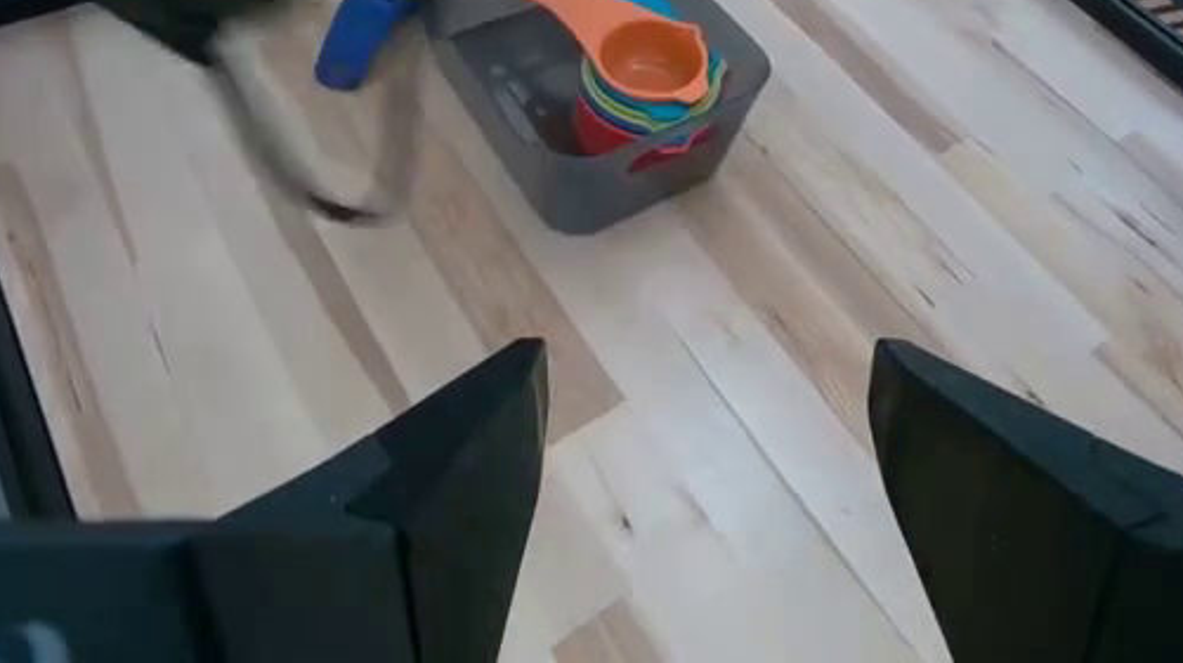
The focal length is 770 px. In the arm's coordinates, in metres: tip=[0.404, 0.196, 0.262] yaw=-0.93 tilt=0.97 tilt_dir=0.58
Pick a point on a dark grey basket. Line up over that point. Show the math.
Dark grey basket: pixel (584, 180)
Going straight down, the gripper lands at: (615, 635)
Offset right in the image ~ -0.023 m
Offset up in the image ~ 0.200 m
Image right, in the arm's axes = (cos(yaw), sin(yaw)) = (cos(-0.93), sin(-0.93)) = (0.598, -0.802)
Image up, in the arm's axes = (-sin(yaw), cos(yaw)) = (0.802, 0.598)
Move = offset right * image right + offset up * image up = -0.023 * (0.598, -0.802) + 0.200 * (0.802, 0.598) = (0.147, 0.138) m
Goal = tip + move = (0.404, 0.196) + (0.147, 0.138) = (0.551, 0.334) m
Length of the move = sqrt(0.147**2 + 0.138**2) = 0.202 m
Lined up to begin with (within 0.02 m)? 0.202 >= 0.02, so no
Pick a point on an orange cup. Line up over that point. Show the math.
Orange cup: pixel (645, 50)
Going straight down, the gripper lands at: (615, 635)
Offset right in the image ~ 0.007 m
Offset up in the image ~ 0.293 m
Image right, in the arm's axes = (cos(yaw), sin(yaw)) = (cos(-0.93), sin(-0.93)) = (0.598, -0.802)
Image up, in the arm's axes = (-sin(yaw), cos(yaw)) = (0.802, 0.598)
Move = offset right * image right + offset up * image up = 0.007 * (0.598, -0.802) + 0.293 * (0.802, 0.598) = (0.239, 0.170) m
Goal = tip + move = (0.404, 0.196) + (0.239, 0.170) = (0.643, 0.366) m
Length of the move = sqrt(0.239**2 + 0.170**2) = 0.293 m
Lined up to begin with (within 0.02 m)? 0.293 >= 0.02, so no
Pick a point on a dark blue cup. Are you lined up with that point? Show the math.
Dark blue cup: pixel (369, 27)
Going straight down, the gripper lands at: (615, 635)
Offset right in the image ~ -0.166 m
Offset up in the image ~ 0.340 m
Image right, in the arm's axes = (cos(yaw), sin(yaw)) = (cos(-0.93), sin(-0.93)) = (0.598, -0.802)
Image up, in the arm's axes = (-sin(yaw), cos(yaw)) = (0.802, 0.598)
Move = offset right * image right + offset up * image up = -0.166 * (0.598, -0.802) + 0.340 * (0.802, 0.598) = (0.173, 0.336) m
Goal = tip + move = (0.404, 0.196) + (0.173, 0.336) = (0.577, 0.532) m
Length of the move = sqrt(0.173**2 + 0.336**2) = 0.378 m
Lined up (within 0.02 m)? 0.378 >= 0.02, so no
